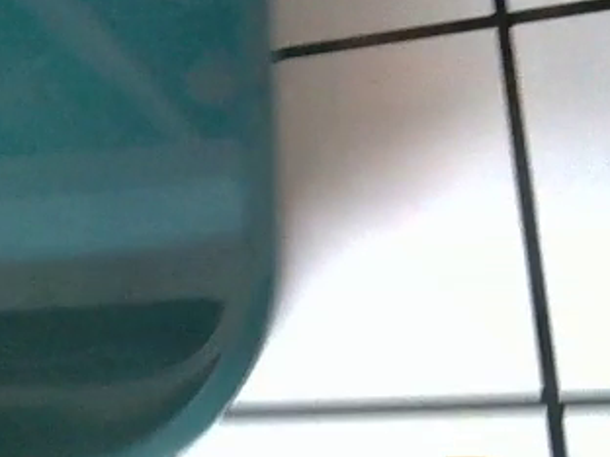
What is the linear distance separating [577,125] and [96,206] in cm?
13.1

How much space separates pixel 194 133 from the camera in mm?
219

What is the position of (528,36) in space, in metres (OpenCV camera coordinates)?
(0.058, -0.051, 0.211)

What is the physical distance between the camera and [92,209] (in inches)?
8.65

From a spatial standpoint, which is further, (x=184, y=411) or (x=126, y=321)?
(x=126, y=321)

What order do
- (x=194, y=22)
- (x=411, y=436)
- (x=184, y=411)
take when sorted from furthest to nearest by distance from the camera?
(x=194, y=22) → (x=411, y=436) → (x=184, y=411)

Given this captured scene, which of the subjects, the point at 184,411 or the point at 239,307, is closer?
the point at 184,411

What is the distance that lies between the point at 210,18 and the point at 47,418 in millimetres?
124

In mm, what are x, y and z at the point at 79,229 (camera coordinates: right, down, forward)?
(-66, 0, 219)

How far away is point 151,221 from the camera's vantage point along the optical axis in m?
0.216

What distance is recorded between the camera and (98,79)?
0.227m

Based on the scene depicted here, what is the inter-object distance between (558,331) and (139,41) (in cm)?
14.0

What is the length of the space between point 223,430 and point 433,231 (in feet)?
0.250

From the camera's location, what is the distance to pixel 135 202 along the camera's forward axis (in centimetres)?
21.8

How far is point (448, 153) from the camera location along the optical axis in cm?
20.9

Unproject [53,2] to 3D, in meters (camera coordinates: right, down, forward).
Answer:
(-0.079, -0.071, 0.235)

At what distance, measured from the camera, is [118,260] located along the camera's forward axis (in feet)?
0.709

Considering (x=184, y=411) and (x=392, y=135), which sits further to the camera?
(x=392, y=135)

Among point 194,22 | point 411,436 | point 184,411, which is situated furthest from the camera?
point 194,22

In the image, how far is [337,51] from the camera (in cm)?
22.0

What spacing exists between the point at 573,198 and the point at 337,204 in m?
0.059

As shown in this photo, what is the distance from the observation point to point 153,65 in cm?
22.4

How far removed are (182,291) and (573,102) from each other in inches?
4.46
